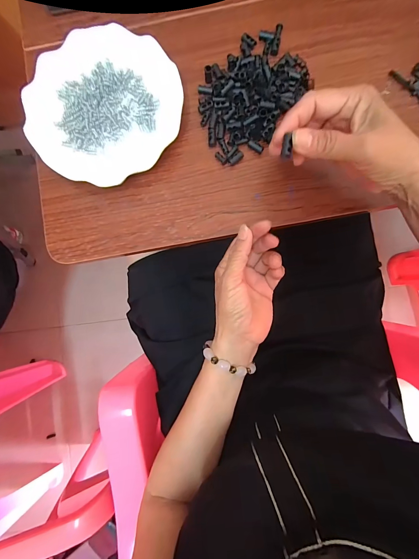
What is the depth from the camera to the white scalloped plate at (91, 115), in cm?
32.0
